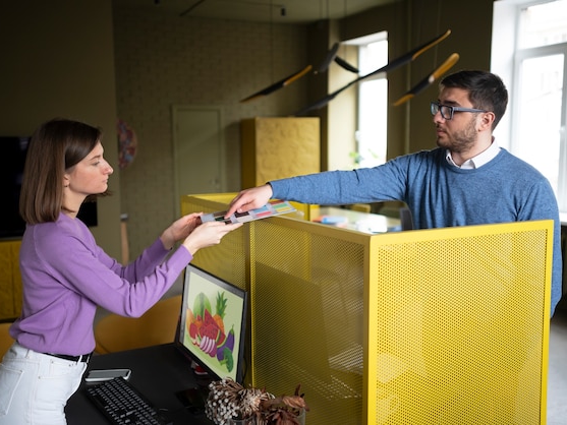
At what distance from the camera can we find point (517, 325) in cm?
153

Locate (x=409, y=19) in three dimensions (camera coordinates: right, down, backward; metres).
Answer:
(1.46, -2.22, -6.68)

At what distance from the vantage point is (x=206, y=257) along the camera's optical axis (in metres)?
2.27

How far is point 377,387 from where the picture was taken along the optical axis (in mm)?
1290

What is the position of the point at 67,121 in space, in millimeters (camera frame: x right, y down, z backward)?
(-567, -239, -1533)

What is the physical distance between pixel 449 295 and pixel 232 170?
23.4 ft

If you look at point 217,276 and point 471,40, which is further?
point 471,40

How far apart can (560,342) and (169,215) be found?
5.23 meters

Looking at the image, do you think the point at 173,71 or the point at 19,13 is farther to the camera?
the point at 173,71

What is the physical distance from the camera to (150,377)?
6.63ft

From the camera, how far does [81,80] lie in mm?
5231

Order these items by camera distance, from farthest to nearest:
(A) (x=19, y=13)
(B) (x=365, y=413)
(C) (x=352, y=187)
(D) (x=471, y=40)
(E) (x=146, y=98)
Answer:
(E) (x=146, y=98), (D) (x=471, y=40), (A) (x=19, y=13), (C) (x=352, y=187), (B) (x=365, y=413)

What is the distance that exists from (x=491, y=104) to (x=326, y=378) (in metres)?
0.98

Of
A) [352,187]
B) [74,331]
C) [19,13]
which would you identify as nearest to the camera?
[74,331]

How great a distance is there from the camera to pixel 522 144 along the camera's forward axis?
5.92 meters

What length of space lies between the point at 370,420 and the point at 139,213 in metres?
6.87

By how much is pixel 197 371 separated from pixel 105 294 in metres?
0.67

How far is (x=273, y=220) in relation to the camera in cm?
166

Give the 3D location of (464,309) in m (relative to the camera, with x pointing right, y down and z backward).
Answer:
(0.44, 0.24, -1.42)

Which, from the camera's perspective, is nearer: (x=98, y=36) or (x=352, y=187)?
(x=352, y=187)

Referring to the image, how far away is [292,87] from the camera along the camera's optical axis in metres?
8.62

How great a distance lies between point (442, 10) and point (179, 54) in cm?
348

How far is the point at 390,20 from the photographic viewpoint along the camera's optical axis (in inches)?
278
